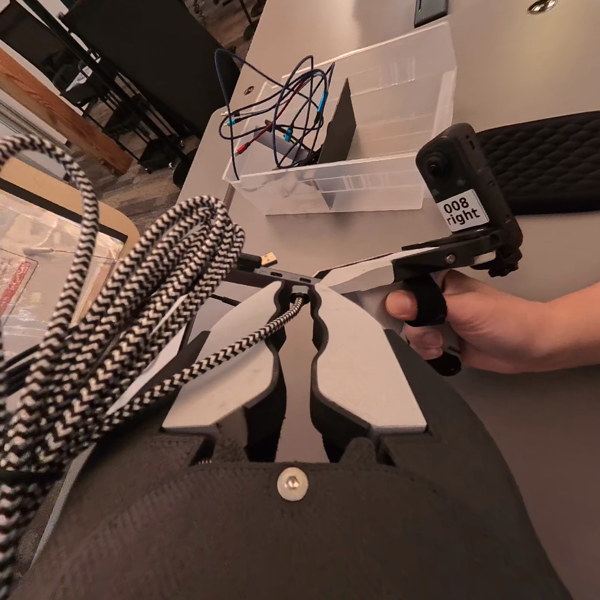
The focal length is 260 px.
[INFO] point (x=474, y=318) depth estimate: 17.9 centimetres
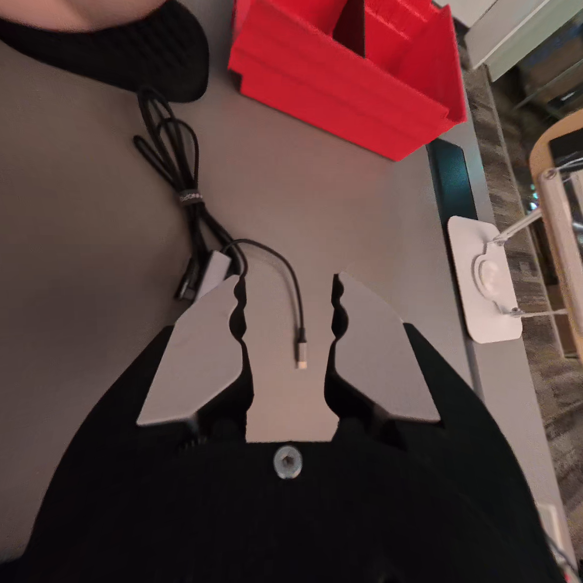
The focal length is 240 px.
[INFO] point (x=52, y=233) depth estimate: 20.2 centimetres
